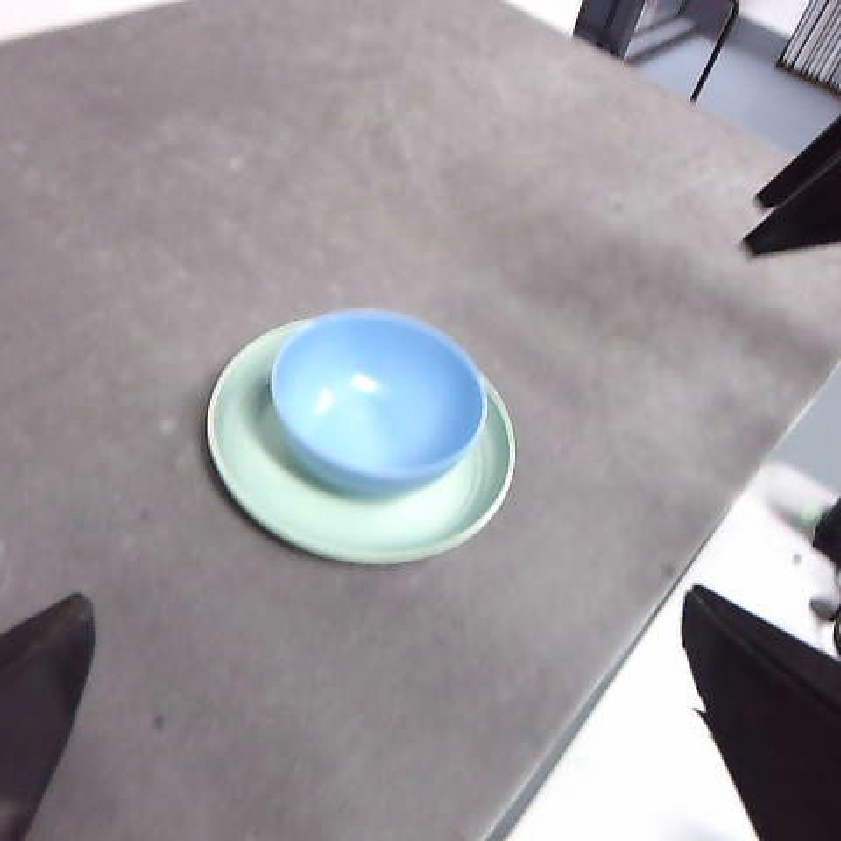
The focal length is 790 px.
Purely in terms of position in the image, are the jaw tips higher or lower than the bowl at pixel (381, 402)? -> In the image, the jaw tips appear lower than the bowl at pixel (381, 402).
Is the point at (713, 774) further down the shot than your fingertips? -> Yes.
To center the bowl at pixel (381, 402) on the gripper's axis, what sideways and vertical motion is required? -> The in-plane displacement from the gripper axis to the bowl at pixel (381, 402) amounts to 0.9 centimetres to the left and 10.9 centimetres down.
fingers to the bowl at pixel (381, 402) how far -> 42.8 centimetres from the fingertips.
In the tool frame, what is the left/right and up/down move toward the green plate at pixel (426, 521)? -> Shift 2.0 centimetres to the right and 16.1 centimetres down.
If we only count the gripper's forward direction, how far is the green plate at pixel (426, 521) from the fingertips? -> Approx. 33.7 centimetres.
